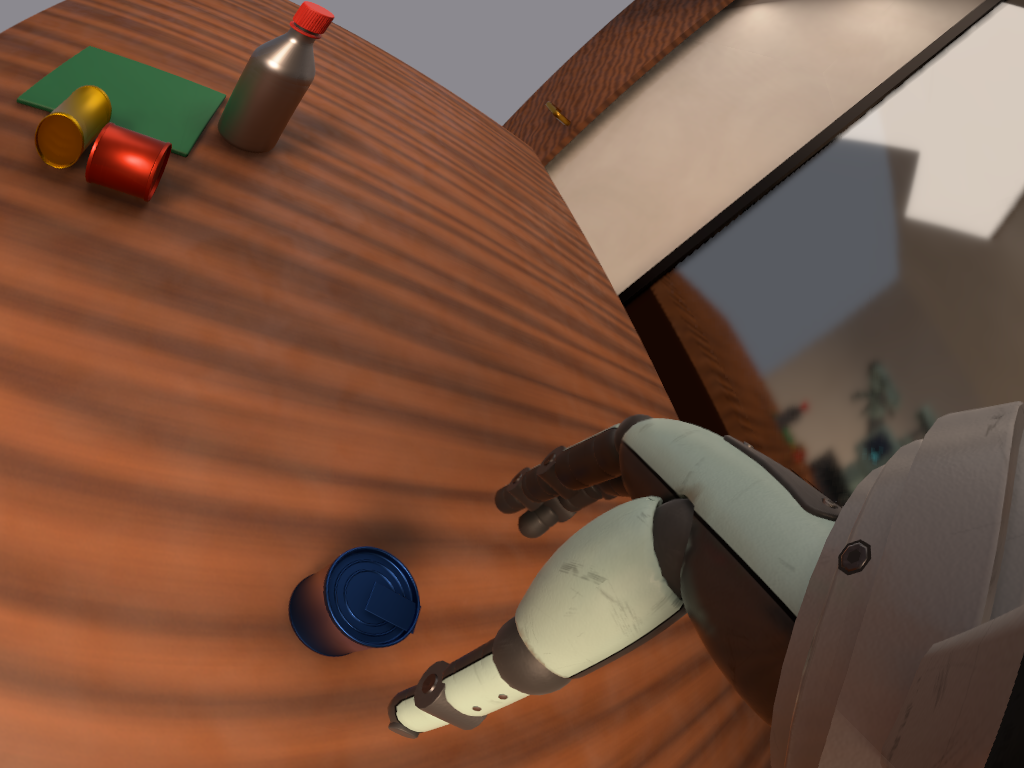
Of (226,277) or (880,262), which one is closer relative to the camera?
(226,277)

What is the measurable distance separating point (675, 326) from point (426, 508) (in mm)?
849

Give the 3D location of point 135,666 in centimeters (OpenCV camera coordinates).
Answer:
(-15.2, 11.4, 11.6)

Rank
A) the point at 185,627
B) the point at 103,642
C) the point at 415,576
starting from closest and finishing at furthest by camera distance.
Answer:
1. the point at 103,642
2. the point at 185,627
3. the point at 415,576

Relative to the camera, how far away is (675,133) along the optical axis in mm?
1168

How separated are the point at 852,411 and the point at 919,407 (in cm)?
13.3

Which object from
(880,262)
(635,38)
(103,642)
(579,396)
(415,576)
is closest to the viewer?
(103,642)

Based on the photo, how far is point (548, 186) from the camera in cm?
99.1

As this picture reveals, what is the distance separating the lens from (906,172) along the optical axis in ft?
2.042

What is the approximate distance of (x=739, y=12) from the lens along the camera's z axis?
104.2 centimetres

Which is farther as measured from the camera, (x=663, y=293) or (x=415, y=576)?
(x=663, y=293)

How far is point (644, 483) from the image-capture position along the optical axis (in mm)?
91

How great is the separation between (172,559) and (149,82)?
426mm

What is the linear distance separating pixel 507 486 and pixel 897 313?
2.823ft

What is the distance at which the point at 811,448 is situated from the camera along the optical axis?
0.715 meters

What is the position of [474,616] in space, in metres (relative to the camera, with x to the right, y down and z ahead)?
(-0.023, 0.140, 0.253)

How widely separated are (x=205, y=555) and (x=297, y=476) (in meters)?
0.070

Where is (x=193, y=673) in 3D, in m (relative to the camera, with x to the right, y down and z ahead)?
(-0.133, 0.121, 0.132)

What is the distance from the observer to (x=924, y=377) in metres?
0.576

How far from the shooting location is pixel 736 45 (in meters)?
1.042

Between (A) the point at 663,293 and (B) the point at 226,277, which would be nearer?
(B) the point at 226,277

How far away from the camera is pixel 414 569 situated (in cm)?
24.5

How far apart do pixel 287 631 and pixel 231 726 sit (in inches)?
2.18
